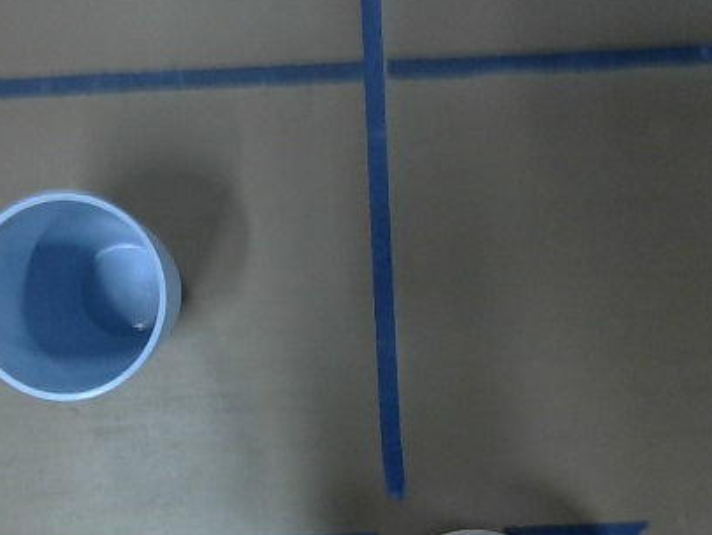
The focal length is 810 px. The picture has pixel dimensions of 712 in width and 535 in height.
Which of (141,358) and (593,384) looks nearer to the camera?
(141,358)

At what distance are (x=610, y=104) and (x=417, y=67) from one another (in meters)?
0.098

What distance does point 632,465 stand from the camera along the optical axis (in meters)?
0.420

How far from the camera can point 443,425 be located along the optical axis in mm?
415

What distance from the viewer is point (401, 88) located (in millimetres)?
412

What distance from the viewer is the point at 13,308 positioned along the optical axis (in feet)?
1.111

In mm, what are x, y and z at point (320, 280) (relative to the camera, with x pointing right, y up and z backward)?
(-18, -7, -412)

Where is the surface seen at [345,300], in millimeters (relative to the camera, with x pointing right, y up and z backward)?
(-5, -17, -412)

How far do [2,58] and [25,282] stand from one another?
0.126m

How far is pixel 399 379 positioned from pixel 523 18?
0.624 feet

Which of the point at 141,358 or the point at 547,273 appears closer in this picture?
the point at 141,358

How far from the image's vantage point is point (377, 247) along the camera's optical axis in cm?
41.3

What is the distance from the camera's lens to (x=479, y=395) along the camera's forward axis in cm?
41.6

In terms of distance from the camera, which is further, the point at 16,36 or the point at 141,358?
the point at 16,36

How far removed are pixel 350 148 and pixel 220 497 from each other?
0.621 feet

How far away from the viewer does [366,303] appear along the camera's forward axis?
0.413 metres

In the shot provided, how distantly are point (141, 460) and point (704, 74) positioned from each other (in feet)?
1.126

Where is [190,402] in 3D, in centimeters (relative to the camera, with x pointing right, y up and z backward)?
(-8.4, -6.9, -40.9)

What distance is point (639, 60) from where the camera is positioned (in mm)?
418

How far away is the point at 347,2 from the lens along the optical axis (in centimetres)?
41.0

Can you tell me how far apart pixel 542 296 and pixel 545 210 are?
43 millimetres
